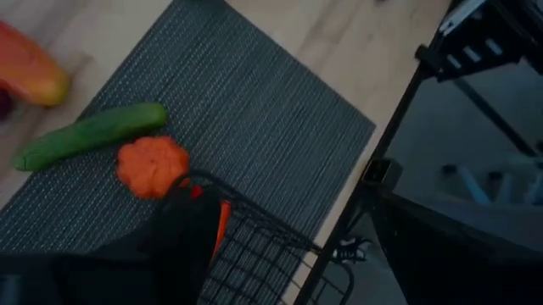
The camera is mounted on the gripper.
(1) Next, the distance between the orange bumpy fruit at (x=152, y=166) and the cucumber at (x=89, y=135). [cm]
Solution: I get 7.9 cm.
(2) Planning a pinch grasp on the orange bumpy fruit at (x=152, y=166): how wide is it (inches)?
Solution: About 2.8 in.
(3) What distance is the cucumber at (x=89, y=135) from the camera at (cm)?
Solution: Roughly 30.3 cm from the viewpoint.
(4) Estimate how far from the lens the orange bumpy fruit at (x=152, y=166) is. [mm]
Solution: The depth is 301 mm.
